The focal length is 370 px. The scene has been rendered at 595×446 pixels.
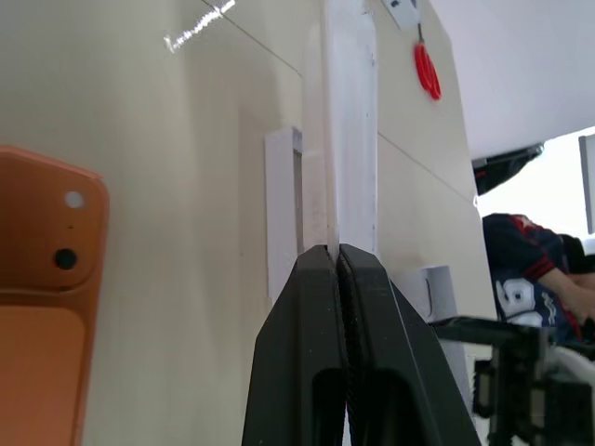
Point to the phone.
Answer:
[41, 278]

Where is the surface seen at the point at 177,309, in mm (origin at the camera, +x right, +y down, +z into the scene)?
(-54, 39, 166)

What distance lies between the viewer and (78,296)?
12.1 cm

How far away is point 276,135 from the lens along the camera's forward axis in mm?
235

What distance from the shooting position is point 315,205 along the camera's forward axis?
10.3 cm

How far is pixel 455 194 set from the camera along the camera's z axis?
609mm

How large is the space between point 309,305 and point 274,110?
21.1cm

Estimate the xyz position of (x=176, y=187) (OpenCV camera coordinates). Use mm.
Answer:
(-59, -18, 180)

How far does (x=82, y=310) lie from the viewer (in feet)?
0.399

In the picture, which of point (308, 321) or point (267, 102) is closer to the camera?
point (308, 321)

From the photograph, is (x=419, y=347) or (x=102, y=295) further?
(x=102, y=295)

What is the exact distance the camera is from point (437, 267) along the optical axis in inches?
15.77

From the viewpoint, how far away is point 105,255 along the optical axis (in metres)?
0.145

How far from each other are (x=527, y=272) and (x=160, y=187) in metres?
1.131

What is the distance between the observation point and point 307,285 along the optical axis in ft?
0.237

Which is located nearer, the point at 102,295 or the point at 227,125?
the point at 102,295

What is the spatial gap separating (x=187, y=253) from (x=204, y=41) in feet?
0.420

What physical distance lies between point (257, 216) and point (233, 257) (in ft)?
0.106
